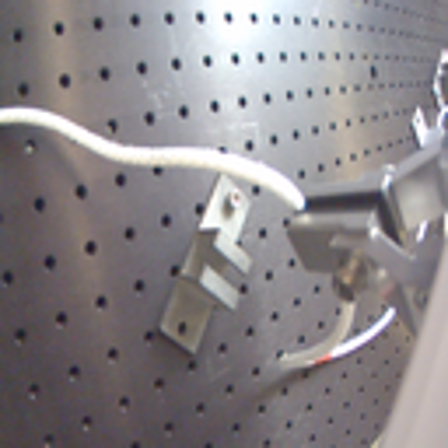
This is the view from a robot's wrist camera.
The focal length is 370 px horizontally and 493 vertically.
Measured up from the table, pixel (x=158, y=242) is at 0.0 cm.
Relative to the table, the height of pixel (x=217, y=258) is 1.9 cm.
